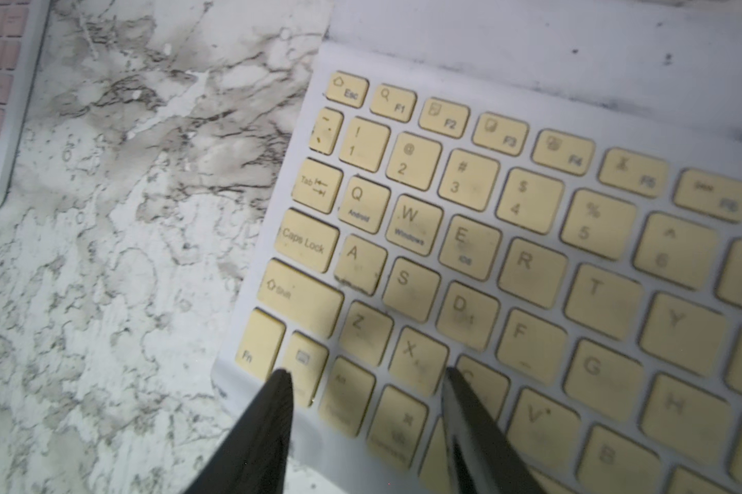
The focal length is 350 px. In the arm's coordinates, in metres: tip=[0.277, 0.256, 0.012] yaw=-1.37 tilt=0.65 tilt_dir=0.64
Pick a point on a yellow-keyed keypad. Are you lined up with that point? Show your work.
Yellow-keyed keypad: at (466, 183)
Where the gripper would land if lowered vertically: (368, 394)
Gap right in the picture ≈ 0.027 m
Gap up in the picture ≈ 0.054 m
Picture right, in the arm's axes = (cos(yaw), sin(yaw)) = (cos(-1.37), sin(-1.37)) = (0.199, -0.980)
Picture up, in the arm's axes = (-sin(yaw), cos(yaw)) = (0.980, 0.199)
Move = gap right × picture right + gap up × picture up = 0.027 × (0.199, -0.980) + 0.054 × (0.980, 0.199) = (0.058, -0.016) m
Goal = tip + move = (0.277, 0.256) + (0.058, -0.016) = (0.335, 0.240) m
Distance to move = √(0.058² + (-0.016)²) = 0.060 m
Lined up (within 0.02 m)? 0.060 ≥ 0.02, so no
